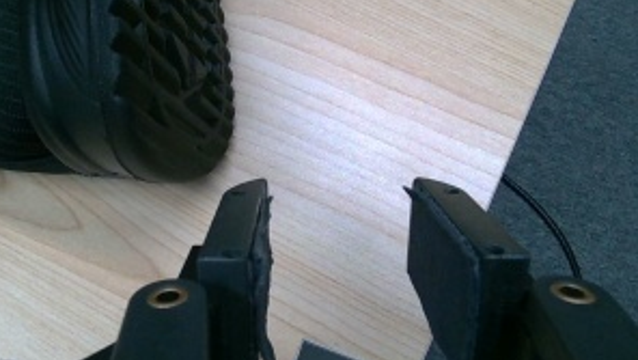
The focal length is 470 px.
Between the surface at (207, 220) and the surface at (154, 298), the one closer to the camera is the surface at (154, 298).
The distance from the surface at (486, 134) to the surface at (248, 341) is 0.162 meters.
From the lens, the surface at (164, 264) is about 0.181 meters away.
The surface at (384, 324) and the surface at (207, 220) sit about 0.080 meters from each other.
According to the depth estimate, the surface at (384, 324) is 0.175 meters from the camera.
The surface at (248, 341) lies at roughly 0.075 meters from the camera.
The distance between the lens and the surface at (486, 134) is 0.206 meters.
